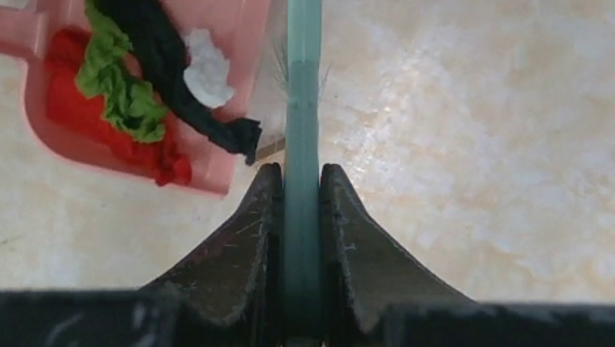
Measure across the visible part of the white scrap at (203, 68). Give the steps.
Actual span: about 5.1 cm
Opposite edges: (184, 37), (226, 103)
Span in pixels = sqrt((226 - 184)^2 + (103 - 37)^2) = 78 px
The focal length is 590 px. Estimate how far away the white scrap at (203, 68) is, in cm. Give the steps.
Distance from the camera = focal length * actual span / span in pixels = 590 * 5.1 / 78 = 38.6 cm
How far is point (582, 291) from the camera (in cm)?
44.0
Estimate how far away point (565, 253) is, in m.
0.432
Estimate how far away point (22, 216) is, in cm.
42.5
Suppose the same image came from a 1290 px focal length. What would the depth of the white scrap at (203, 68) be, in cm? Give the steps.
Distance from the camera = focal length * actual span / span in pixels = 1290 * 5.1 / 78 = 84.3 cm
